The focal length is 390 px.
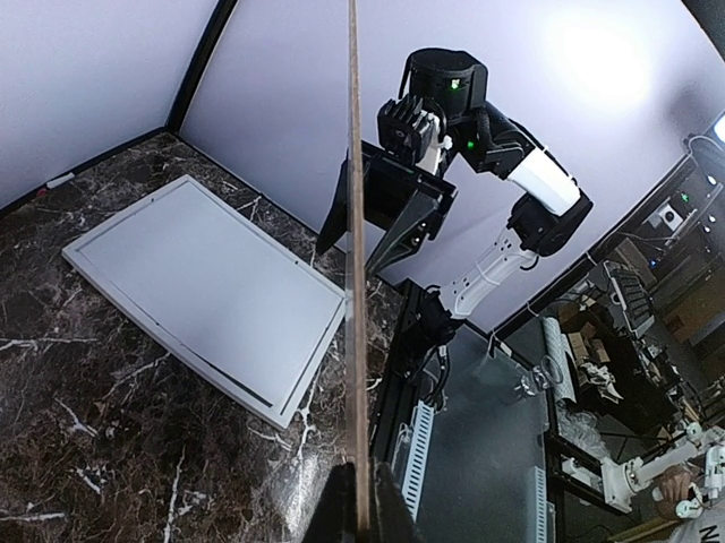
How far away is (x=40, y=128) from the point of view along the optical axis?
1.518ft

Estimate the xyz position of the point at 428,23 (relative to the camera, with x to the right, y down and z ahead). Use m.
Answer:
(0.150, -0.494, 0.650)

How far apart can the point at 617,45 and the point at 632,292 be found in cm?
55.7

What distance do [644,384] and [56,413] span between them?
3094 millimetres

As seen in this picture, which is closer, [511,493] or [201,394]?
[201,394]

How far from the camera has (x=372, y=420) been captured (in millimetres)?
628

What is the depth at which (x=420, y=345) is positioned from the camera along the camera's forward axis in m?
0.776

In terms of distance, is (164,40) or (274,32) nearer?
(164,40)

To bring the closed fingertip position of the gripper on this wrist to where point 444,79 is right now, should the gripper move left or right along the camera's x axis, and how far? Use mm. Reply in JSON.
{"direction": "right", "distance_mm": 77}

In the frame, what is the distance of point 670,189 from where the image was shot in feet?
2.121

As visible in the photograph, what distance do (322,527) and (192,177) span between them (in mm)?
804

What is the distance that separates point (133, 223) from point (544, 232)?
0.686 meters

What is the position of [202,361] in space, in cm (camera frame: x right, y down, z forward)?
(-21.6, 12.7, 52.2)

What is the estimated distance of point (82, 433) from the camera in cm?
36.2

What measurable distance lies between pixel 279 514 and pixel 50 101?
0.710 meters

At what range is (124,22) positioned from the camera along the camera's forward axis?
1.593 ft

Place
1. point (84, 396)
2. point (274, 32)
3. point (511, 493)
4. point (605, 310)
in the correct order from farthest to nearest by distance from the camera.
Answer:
point (605, 310) > point (274, 32) > point (511, 493) > point (84, 396)

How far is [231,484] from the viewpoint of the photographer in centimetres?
43.4

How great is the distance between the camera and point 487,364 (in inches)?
36.48

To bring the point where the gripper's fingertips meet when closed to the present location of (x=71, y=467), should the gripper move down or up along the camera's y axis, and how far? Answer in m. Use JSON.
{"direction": "down", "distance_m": 0.172}

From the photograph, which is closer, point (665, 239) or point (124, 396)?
point (124, 396)

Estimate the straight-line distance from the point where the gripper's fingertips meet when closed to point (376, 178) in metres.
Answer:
0.271

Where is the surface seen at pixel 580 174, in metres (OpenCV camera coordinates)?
(0.493, -0.212, 0.724)

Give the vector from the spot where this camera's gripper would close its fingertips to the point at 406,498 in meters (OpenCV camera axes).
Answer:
(0.084, 0.310, 0.460)

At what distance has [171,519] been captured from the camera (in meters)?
0.360

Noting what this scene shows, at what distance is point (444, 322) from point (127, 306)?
553 millimetres

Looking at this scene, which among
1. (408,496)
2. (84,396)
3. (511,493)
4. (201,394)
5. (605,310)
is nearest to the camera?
(84,396)
